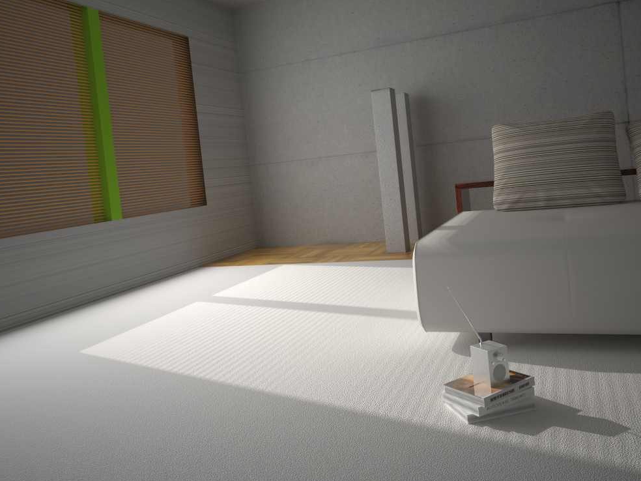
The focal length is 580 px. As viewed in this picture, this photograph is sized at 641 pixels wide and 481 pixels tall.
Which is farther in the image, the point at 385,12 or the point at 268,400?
the point at 385,12

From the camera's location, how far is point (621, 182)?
357 cm

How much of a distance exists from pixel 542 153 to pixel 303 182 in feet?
12.8

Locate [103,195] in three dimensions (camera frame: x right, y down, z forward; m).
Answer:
(-1.98, -0.41, 5.23)

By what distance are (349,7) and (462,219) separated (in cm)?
415

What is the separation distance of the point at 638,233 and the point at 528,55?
13.9 ft

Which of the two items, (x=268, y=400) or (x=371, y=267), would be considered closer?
(x=268, y=400)

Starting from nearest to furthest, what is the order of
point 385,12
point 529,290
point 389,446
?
point 389,446
point 529,290
point 385,12

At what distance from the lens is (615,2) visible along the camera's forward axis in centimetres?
567

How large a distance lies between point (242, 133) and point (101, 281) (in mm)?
3046

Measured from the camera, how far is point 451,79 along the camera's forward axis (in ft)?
21.0

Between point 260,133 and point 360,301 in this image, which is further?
point 260,133

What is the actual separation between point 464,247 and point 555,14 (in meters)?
4.40

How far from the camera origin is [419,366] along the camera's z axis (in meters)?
2.62

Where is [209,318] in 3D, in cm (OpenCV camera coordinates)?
(-75, 52, 395)

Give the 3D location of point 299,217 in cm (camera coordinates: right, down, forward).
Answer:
(-27, -30, 739)

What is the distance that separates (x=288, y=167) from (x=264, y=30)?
70.1 inches

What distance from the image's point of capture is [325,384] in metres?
2.53

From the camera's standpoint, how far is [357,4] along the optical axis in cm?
668

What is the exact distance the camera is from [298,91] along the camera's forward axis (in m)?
7.13

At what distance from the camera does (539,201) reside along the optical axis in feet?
12.1

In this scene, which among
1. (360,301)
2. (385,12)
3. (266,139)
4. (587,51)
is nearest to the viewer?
(360,301)

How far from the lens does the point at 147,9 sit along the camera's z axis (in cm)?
576
